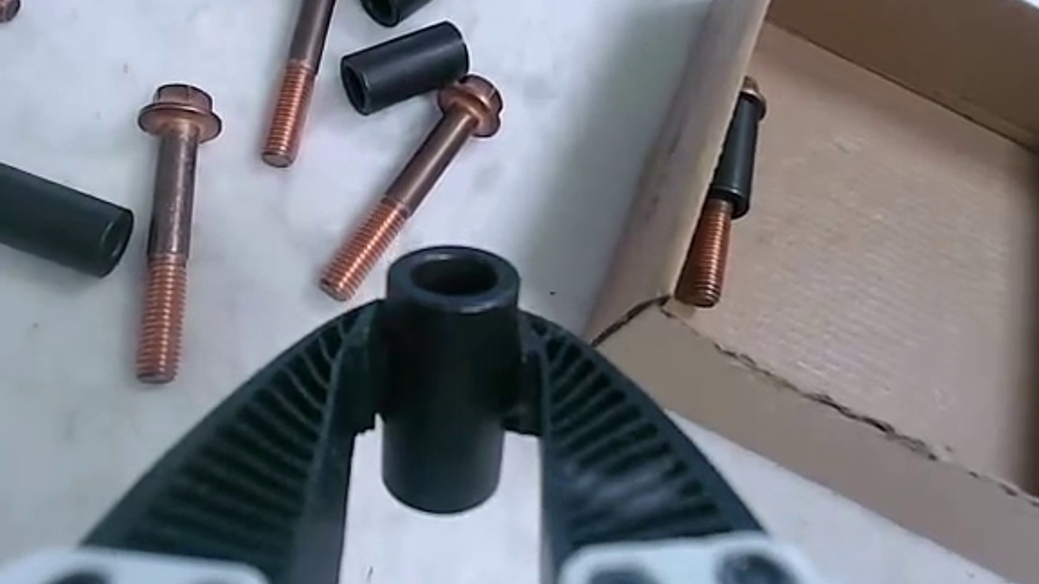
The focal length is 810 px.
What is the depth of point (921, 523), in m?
0.212
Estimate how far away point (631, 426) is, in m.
0.102
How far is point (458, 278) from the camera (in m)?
0.131
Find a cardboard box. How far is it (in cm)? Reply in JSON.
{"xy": [697, 134], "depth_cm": 20.9}
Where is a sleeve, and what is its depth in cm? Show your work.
Location: (449, 431)
Opposite edges: (451, 247), (451, 512)
Size in the image = 512 - 247 = 265 px
True size ≈ 4.2 cm
Depth = focal length × true size / size in the image = 810 × 4.2 / 265 = 12.8 cm
